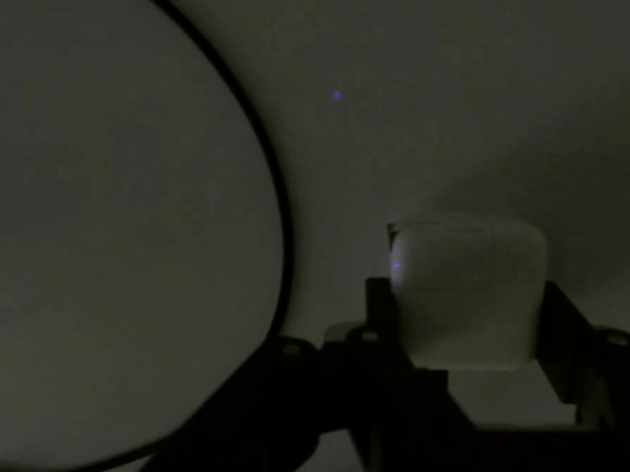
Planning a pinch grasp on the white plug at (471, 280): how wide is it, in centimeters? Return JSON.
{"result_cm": 4}
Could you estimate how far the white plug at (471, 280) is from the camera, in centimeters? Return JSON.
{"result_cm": 15}
